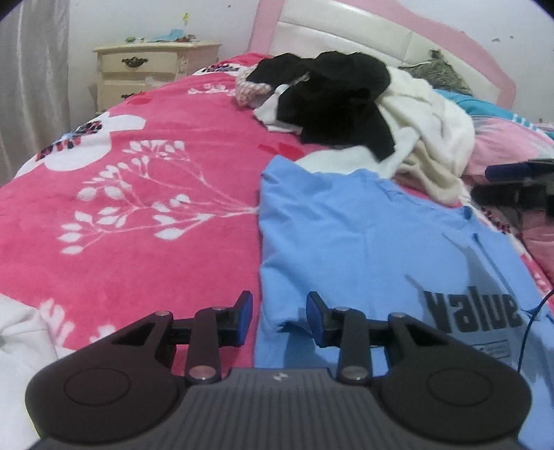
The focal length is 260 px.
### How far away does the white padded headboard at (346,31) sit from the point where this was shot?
The camera is 86.5 cm from the white padded headboard at (346,31).

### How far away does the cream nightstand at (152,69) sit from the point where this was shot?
The camera is 81.0 cm from the cream nightstand at (152,69).

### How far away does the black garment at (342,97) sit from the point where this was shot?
The camera is 33.3 cm from the black garment at (342,97).

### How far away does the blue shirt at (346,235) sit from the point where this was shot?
The camera is 23.1 cm from the blue shirt at (346,235).

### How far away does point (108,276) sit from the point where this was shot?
The camera is 14.9 cm from point (108,276).

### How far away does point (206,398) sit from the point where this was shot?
The camera is 4.9 cm from point (206,398).

